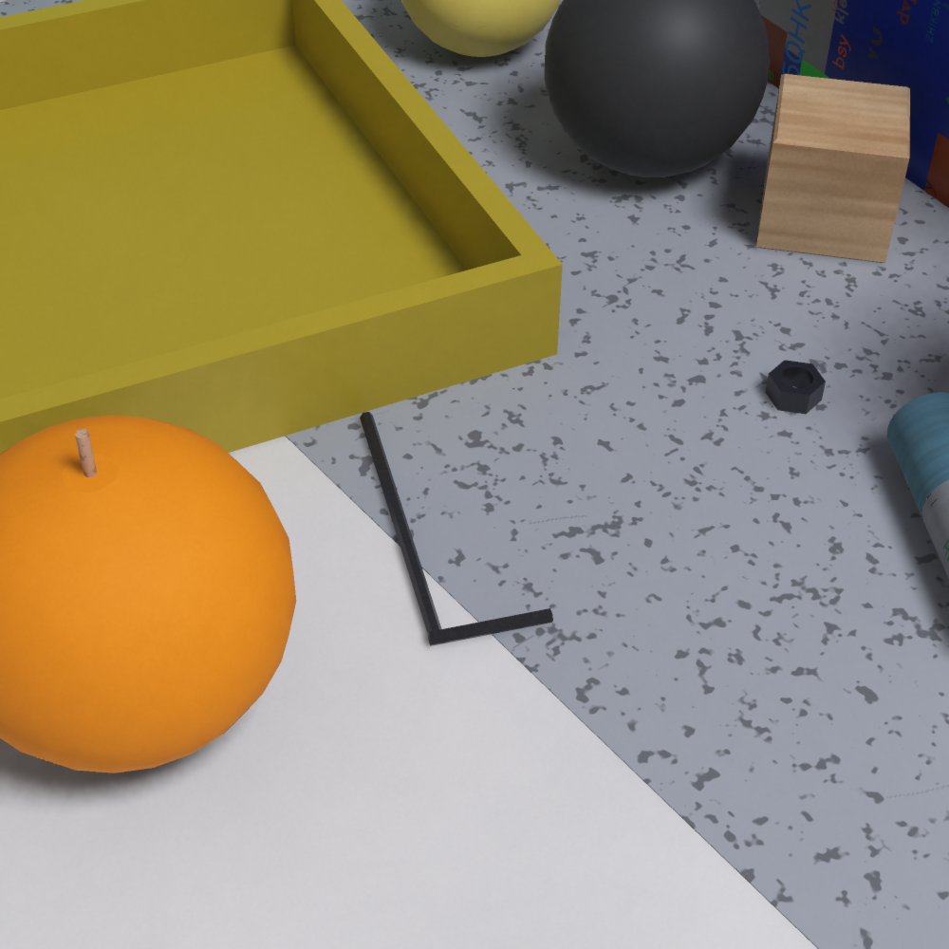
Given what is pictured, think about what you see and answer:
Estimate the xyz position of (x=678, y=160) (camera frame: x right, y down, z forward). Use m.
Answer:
(0.059, -0.091, 0.475)

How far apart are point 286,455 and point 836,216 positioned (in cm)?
17.3

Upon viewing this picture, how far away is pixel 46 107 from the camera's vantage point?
1.710ft

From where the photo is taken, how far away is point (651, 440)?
1.363ft

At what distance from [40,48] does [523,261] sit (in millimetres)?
192

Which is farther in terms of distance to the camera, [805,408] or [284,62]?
[284,62]

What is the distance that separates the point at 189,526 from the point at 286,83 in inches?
10.43

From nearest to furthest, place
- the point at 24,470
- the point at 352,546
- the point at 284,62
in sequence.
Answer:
the point at 24,470, the point at 352,546, the point at 284,62

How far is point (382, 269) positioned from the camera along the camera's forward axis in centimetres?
46.1

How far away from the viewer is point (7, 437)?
37.7cm

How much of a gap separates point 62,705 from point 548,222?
23.8cm

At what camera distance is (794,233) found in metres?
0.47

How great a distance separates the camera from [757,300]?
18.02 inches

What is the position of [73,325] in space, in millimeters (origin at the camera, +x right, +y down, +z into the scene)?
(-109, -40, 442)

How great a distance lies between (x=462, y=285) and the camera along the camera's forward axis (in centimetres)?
41.2

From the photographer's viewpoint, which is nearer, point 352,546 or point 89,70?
point 352,546

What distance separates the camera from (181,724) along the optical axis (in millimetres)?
311
